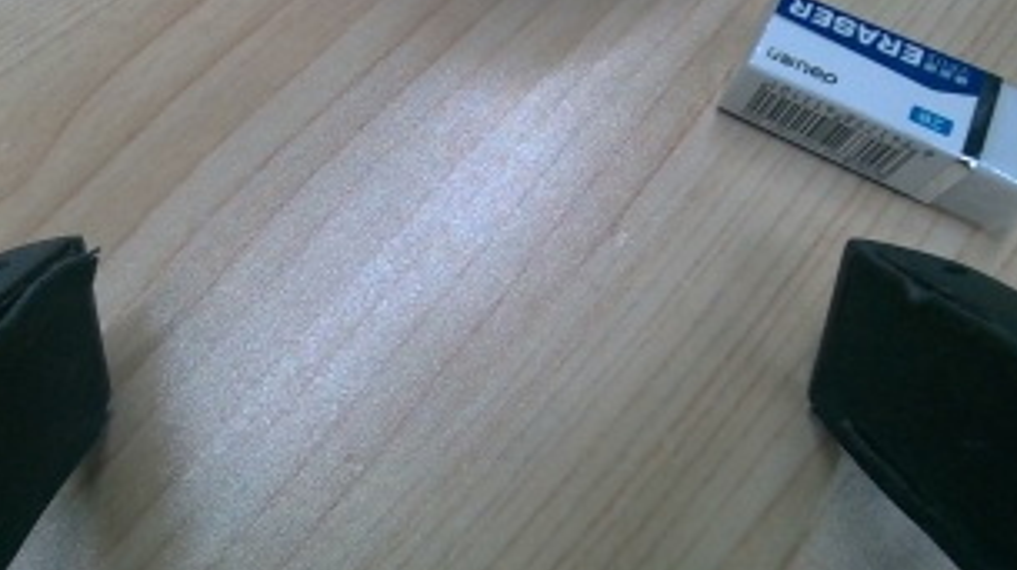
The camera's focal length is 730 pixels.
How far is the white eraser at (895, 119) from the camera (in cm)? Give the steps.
Actual size ≈ 2.0 cm
Opposite edges: (870, 178), (928, 47)
Apparent size = √((928 - 870)² + (178 - 47)²) = 143 px
Depth = focal length × actual size / apparent size = 730 × 2.0 / 143 = 10.2 cm
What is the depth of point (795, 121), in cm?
10.7
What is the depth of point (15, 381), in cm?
6.8
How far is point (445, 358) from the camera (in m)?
0.098
